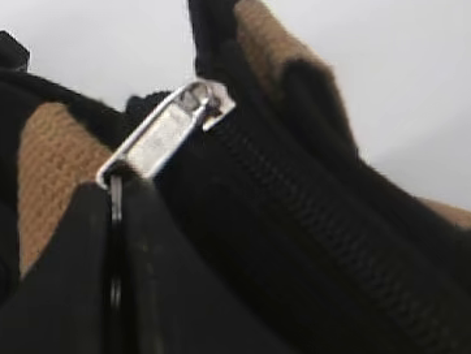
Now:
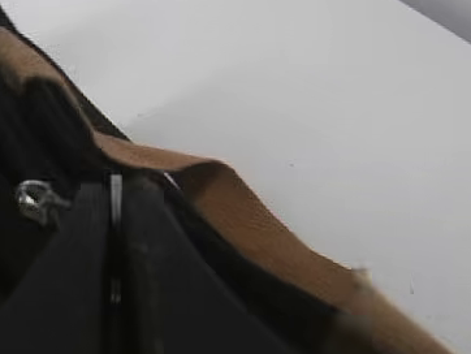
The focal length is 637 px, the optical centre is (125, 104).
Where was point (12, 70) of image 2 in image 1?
[268, 48]
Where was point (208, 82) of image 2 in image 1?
[463, 115]
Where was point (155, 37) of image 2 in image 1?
[386, 59]
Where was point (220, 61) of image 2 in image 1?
out of view
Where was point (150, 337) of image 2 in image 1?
on the gripper
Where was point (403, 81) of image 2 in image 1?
out of view
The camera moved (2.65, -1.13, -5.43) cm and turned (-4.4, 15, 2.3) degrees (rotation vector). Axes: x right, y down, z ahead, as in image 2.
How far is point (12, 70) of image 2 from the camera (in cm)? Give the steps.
In image 1: (268, 48)
Lens distortion: small
Without the rotation = (268, 48) rotated by (4.4, -15, -2.3) degrees = (96, -2)
Disparity in x = 96 - 12 = 84 px
Pixels from centre = 96 - 125 = -29 px
Depth = (focal length * move right - pixels from centre * move ahead) / disparity = (637 * 2.65 - (-29) * (-5.43)) / 84 = (1688.05 - 157.47) / 84 = 1530.58 / 84 = 18.2 cm
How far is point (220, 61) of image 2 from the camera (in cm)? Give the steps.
In image 1: out of view, so can't triangulate
Estimated depth: about 41.5 cm
